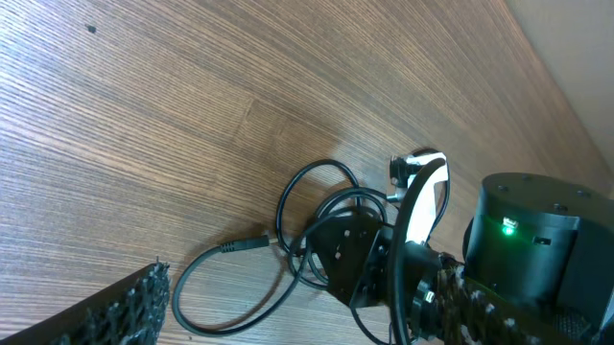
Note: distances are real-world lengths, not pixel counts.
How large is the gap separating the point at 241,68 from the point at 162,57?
0.199 ft

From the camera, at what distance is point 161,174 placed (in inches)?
9.73

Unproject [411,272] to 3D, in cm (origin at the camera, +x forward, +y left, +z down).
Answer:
(22.2, -7.4, 7.1)

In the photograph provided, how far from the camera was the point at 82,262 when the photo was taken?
232 millimetres

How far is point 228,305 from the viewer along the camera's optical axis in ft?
0.991

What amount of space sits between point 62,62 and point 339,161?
0.242 metres

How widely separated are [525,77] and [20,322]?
0.654 meters

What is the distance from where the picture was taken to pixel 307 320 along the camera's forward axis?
0.358 m

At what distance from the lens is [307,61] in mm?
290

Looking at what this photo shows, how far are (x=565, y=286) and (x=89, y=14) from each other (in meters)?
0.322

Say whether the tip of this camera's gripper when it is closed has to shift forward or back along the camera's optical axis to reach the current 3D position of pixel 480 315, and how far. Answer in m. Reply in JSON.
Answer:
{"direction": "back", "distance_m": 0.020}

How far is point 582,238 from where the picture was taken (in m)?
0.144

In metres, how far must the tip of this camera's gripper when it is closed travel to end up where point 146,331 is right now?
0.046

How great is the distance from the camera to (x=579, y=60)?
466 millimetres

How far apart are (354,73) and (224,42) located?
0.134 metres

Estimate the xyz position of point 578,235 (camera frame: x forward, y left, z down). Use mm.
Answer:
(145, -128, 29)

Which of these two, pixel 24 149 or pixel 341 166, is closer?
pixel 24 149

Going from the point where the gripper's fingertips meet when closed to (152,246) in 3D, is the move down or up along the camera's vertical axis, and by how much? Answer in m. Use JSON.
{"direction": "down", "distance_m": 0.027}

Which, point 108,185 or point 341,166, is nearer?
point 108,185

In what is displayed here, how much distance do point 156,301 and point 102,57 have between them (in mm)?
196

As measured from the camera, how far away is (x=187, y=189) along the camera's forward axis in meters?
0.259

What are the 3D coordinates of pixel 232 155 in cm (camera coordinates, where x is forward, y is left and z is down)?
(27.3, 6.6, -1.6)

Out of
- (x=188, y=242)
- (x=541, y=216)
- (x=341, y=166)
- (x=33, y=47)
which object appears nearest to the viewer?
(x=541, y=216)

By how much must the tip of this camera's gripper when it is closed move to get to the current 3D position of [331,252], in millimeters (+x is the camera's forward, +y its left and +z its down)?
(176, -22, 35)

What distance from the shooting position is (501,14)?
1.370ft

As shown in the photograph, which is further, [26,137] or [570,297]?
[26,137]

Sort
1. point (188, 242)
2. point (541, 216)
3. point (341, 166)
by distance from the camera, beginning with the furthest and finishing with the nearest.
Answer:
point (341, 166)
point (188, 242)
point (541, 216)
